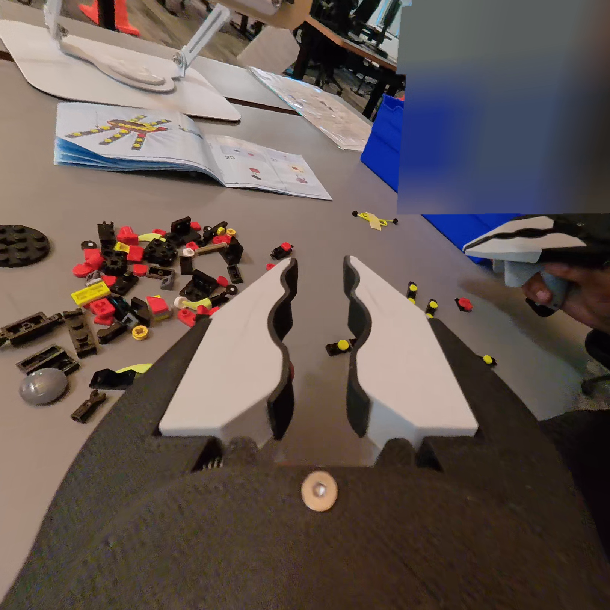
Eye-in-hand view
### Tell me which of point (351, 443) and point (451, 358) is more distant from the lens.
I'd go with point (351, 443).

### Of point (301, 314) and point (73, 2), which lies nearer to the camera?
Point (301, 314) sits closer.

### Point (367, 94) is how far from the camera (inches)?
It's roughly 172.8 in from the lens.

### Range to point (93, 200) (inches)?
Depth: 9.0 in.

